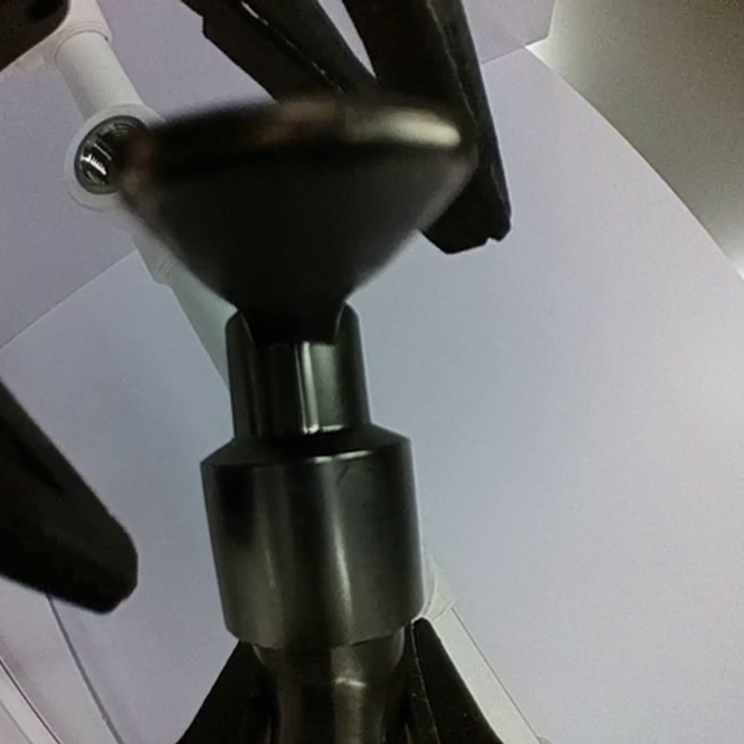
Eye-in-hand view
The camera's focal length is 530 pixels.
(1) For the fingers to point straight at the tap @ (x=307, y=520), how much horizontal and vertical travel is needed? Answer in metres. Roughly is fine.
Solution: 0.00 meters to the left, 0.05 meters up
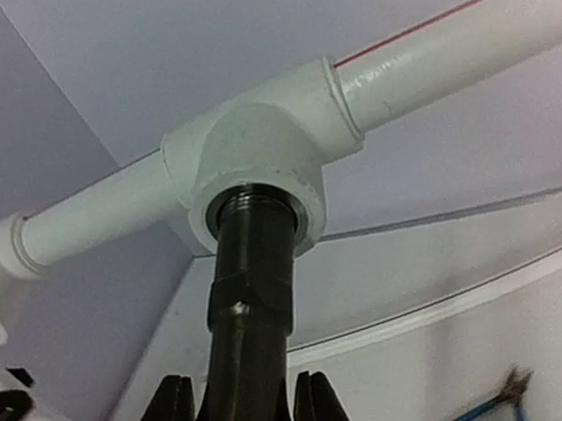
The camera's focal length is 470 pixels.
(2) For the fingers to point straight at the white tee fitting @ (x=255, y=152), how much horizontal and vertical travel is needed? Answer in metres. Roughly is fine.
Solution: 0.00 meters to the right, 0.04 meters up
